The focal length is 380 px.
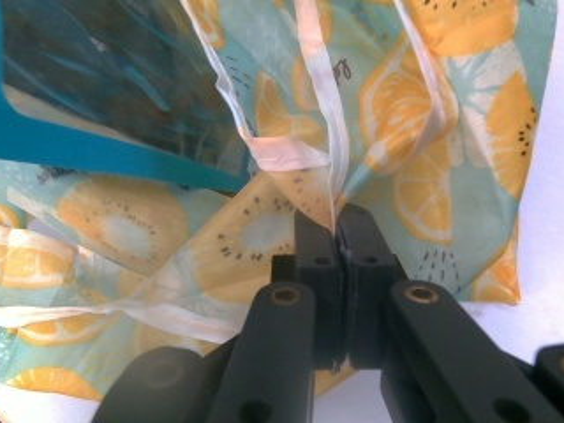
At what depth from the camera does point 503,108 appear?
102mm

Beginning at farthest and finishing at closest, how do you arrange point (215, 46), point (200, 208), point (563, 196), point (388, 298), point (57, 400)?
point (57, 400)
point (563, 196)
point (200, 208)
point (215, 46)
point (388, 298)

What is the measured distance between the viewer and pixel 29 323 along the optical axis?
0.163m

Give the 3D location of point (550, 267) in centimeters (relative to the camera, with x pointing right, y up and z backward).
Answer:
(13.1, -2.7, -18.1)

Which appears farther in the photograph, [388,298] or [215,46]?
[215,46]

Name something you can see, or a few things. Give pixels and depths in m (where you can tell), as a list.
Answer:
- pouch (55,71)
- bag (443,124): 0.107 m

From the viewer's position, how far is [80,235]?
0.146 m

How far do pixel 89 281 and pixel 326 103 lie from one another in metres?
0.124

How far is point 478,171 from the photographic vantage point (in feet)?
0.362

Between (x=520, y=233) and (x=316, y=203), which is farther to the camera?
(x=520, y=233)

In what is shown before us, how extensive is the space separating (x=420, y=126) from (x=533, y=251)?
4.83 inches

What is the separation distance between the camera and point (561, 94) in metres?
0.181

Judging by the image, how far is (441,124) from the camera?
10.7 cm

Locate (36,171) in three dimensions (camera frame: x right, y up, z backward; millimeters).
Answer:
(-84, 14, -134)

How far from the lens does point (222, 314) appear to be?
0.138 m

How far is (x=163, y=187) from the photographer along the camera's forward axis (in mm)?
151

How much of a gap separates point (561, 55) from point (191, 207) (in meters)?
0.191

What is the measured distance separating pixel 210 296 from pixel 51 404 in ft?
0.543
